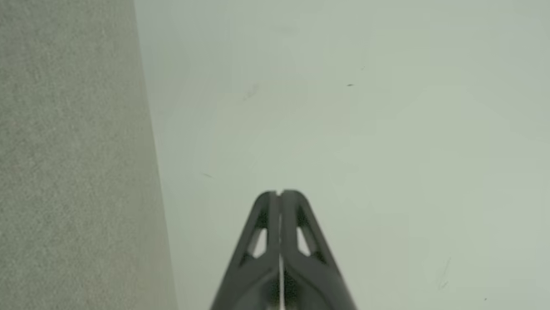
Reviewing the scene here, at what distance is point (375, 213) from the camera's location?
719mm

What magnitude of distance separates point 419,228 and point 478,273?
155 millimetres

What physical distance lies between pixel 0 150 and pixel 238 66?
1.527ft

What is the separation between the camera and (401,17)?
573 millimetres

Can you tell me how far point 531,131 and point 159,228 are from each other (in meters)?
0.58

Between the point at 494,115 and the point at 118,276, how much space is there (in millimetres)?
585

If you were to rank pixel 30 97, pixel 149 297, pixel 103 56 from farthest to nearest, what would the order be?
pixel 149 297
pixel 103 56
pixel 30 97

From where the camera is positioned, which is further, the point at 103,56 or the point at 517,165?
the point at 517,165

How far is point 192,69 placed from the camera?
0.61m

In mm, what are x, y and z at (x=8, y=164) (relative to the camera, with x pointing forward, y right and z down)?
(172, -114, 4)

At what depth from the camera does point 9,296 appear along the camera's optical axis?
173 millimetres

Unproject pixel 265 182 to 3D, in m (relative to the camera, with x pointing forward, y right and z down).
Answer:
(0.696, -0.018, 0.046)

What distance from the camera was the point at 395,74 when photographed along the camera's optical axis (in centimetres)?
60.9

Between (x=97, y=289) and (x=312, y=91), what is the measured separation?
447 millimetres

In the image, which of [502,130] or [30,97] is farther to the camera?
[502,130]

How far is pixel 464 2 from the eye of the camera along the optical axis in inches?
22.12

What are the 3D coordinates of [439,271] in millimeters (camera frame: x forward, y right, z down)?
(769, 304, 215)

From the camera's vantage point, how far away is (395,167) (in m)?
0.68

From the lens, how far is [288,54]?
0.60 metres

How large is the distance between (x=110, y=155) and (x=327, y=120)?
424mm

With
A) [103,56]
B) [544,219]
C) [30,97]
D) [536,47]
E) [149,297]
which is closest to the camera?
[30,97]

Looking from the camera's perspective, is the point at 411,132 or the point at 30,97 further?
the point at 411,132

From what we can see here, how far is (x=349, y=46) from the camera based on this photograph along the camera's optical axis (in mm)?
593
